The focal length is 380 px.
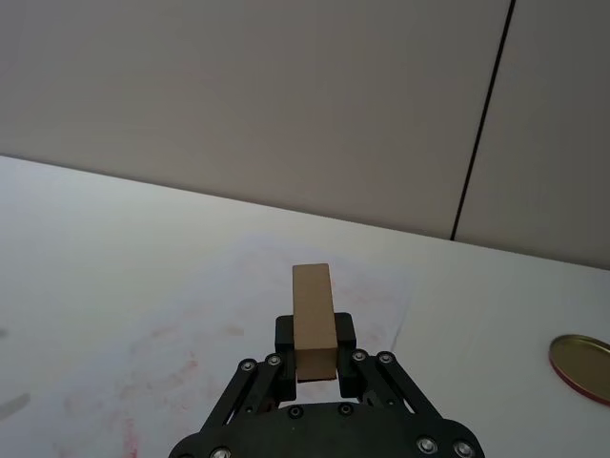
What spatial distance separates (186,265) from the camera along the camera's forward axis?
402 mm

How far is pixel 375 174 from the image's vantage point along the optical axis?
1.485 ft

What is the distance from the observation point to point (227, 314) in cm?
34.2

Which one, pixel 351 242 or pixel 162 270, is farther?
pixel 351 242

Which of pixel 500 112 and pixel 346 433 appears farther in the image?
pixel 500 112

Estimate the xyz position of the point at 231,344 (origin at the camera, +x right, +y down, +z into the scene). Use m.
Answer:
(-0.060, 0.096, 0.311)

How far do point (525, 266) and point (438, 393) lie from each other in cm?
21.2

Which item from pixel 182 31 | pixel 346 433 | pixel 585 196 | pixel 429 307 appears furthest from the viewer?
pixel 182 31

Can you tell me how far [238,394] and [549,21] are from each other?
39.4 cm

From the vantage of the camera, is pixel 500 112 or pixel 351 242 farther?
pixel 351 242

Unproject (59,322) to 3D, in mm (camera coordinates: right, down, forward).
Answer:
(-216, 82, 329)

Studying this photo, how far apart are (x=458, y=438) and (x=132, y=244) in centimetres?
41.3

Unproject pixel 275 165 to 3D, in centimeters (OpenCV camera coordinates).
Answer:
(-3.6, -8.4, 49.2)

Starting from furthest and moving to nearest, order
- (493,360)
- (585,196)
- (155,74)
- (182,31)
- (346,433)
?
(155,74), (182,31), (585,196), (493,360), (346,433)

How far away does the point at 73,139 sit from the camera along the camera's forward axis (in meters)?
0.592

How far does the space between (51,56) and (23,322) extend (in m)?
0.400

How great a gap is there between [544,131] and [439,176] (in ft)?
0.357

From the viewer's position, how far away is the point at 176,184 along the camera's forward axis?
0.564m

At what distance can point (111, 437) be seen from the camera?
9.53 inches

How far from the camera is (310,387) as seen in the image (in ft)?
0.913

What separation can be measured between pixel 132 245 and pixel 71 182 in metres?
0.232

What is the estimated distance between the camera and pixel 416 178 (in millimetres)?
438

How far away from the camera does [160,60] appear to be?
1.563ft
